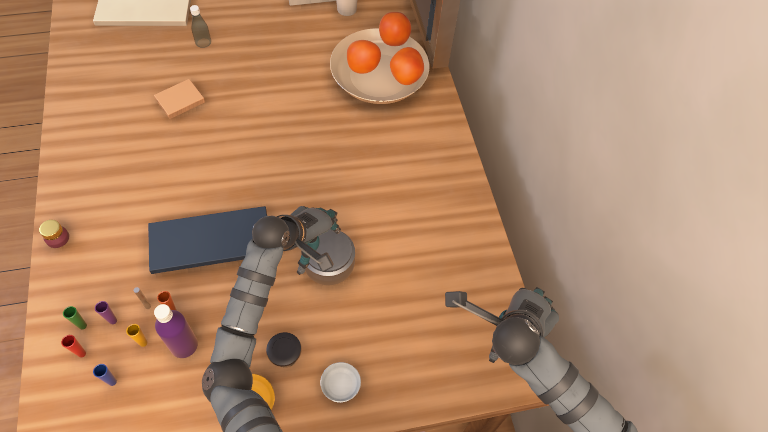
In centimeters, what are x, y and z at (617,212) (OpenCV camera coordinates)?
(42.8, -0.6, 117.1)

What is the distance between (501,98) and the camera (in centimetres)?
167.6

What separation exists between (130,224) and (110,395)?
38.8 centimetres

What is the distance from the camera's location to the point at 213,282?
1380 mm

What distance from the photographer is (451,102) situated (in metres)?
1.676

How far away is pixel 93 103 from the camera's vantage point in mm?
1620

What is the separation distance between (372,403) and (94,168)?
862mm

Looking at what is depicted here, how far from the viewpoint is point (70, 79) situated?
5.437ft

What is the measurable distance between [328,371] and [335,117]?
0.665 meters

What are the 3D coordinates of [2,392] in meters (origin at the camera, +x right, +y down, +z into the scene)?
(-1.190, 0.551, 1.992)

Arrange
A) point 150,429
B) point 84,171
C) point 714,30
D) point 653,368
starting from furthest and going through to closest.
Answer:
1. point 84,171
2. point 150,429
3. point 653,368
4. point 714,30

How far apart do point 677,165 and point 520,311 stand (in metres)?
0.336

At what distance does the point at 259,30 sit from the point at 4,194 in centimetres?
128.2

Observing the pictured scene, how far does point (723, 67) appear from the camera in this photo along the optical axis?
841 mm

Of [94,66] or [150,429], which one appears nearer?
[150,429]

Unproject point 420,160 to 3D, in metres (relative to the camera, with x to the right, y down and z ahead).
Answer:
(0.090, -0.137, 1.574)

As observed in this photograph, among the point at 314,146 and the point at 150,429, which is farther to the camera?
the point at 314,146

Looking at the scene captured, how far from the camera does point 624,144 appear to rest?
3.647 ft

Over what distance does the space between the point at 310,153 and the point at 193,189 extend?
291 mm

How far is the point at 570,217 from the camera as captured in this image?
137.1 centimetres

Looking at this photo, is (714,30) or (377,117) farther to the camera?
(377,117)

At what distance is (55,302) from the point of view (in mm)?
1341

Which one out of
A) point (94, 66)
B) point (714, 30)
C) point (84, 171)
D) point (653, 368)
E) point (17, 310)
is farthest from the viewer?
point (17, 310)
